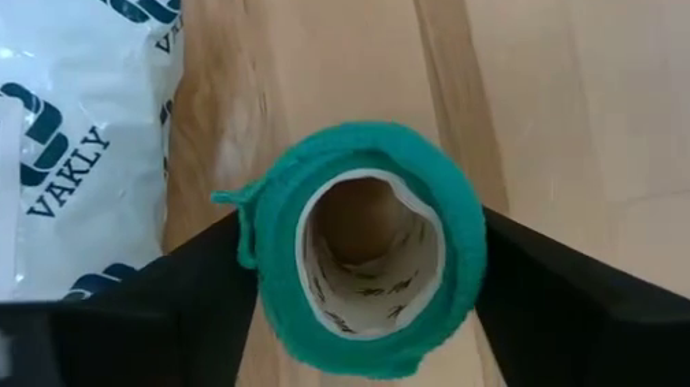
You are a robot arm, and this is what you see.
Q1. Could a parallel gripper set to 3 cm close around the green roll?
A1. No

